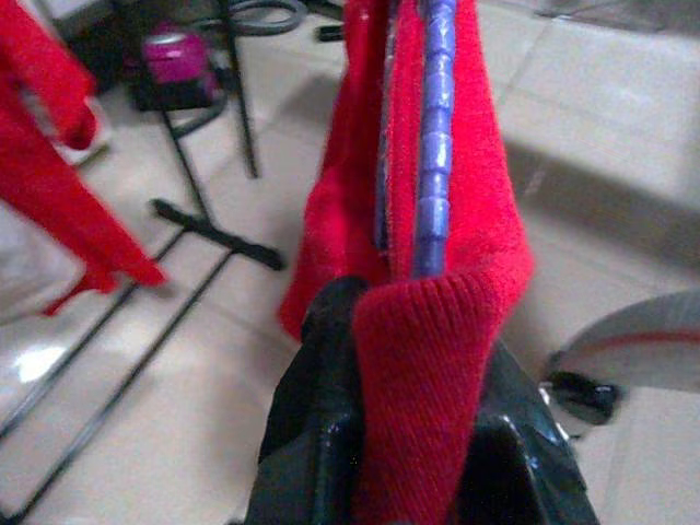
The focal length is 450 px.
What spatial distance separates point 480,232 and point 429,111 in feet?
0.079

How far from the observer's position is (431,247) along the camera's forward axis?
0.222 ft

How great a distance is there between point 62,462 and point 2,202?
21.05 inches

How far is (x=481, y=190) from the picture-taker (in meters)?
0.071

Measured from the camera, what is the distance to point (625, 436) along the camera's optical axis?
0.817 metres

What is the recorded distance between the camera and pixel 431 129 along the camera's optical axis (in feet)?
0.245

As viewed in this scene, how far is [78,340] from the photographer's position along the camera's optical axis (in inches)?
36.19

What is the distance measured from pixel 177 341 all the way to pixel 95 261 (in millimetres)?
271

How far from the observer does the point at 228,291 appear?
97.7 cm

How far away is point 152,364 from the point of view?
0.895 metres

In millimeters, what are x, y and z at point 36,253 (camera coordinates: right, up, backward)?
(-405, 16, -566)

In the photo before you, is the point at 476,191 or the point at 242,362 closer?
the point at 476,191

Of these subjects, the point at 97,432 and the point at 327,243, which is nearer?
the point at 327,243

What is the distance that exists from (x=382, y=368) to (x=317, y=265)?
0.055m

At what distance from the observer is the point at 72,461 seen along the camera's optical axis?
0.803 m

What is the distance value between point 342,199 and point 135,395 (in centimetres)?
90.0

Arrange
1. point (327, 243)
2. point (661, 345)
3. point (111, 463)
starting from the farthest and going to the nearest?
point (111, 463) > point (661, 345) > point (327, 243)

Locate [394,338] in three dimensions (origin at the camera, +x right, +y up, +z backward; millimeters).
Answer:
(5, -9, -54)

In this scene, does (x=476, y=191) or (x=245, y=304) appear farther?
(x=245, y=304)

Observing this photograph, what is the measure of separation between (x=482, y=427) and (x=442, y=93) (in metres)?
0.055

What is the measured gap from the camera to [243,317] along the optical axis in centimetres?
94.6

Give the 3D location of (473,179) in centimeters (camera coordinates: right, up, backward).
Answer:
(1.9, 1.4, -7.2)

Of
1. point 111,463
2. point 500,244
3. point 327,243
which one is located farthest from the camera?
point 111,463
